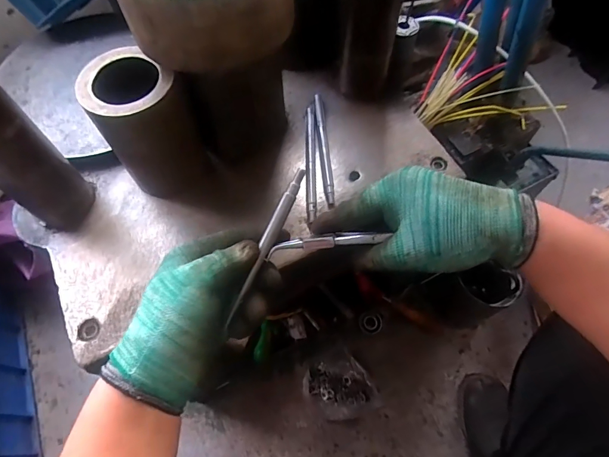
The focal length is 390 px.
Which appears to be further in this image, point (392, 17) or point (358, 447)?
point (358, 447)

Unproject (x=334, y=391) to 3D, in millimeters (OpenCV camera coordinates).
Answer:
(56, 306, 736)

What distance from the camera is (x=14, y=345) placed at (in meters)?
0.782

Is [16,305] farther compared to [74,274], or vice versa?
[16,305]

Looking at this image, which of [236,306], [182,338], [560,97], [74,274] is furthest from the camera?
[560,97]

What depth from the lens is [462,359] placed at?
0.798 m

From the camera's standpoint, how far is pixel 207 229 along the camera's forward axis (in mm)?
434

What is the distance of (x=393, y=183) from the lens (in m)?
0.297

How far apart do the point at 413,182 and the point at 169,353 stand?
0.695 feet

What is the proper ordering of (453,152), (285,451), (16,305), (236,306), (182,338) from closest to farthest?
(182,338) → (236,306) → (453,152) → (285,451) → (16,305)

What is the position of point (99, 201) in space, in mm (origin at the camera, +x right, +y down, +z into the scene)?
(-238, -31, 450)

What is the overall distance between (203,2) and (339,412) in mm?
655

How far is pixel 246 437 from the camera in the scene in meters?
0.728

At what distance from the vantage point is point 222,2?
28.3 cm

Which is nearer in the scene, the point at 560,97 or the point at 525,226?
the point at 525,226

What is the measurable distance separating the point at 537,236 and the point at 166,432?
0.957ft

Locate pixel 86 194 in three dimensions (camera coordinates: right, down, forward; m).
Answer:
(-0.246, -0.038, 0.439)

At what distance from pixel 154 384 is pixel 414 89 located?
0.618m

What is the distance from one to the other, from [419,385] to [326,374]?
0.184 m

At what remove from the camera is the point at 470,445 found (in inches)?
28.31

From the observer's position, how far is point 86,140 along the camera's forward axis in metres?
0.464

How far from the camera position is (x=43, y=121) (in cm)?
47.8

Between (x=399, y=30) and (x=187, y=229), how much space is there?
34.6cm
